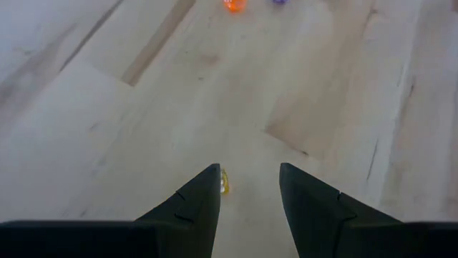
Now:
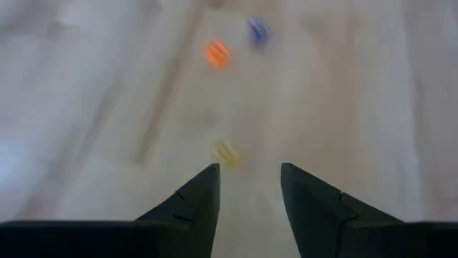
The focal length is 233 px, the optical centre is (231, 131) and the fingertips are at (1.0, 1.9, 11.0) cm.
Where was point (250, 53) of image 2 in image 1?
[267, 9]
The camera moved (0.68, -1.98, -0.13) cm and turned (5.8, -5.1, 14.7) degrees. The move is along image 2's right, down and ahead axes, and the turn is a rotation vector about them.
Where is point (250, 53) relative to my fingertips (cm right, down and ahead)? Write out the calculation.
Same point in image 1: (267, 9)
Lens distortion: small
Corrected for the turn = (267, 9) rotated by (-5.8, 5.1, -14.7) degrees = (258, 29)
Shift in y = 29 - 53 = -24 px
Pixels from centre = 29 - 131 = -102 px
Depth = (focal length * move down - pixels from centre * move ahead) / shift = (233 * (-1.98) - (-102) * (-0.13)) / (-24) = (-461.34 - 13.26) / (-24) = -474.6 / (-24) = 19.8 cm
Right of the camera = (x - centre x) * depth / focal length = (250 - 231) * 19.8 / 233 = 1.6 cm
Down from the camera = (y - centre y) * depth / focal length = (53 - 131) * 19.8 / 233 = -6.6 cm
From the fingertips = (right, down, depth) - fingertips = (1.6, -6.6, 19.8) - (1.0, 1.9, 11.0) = (0.6, -8.5, 8.8) cm
Would the fingertips close on that exact spot? no
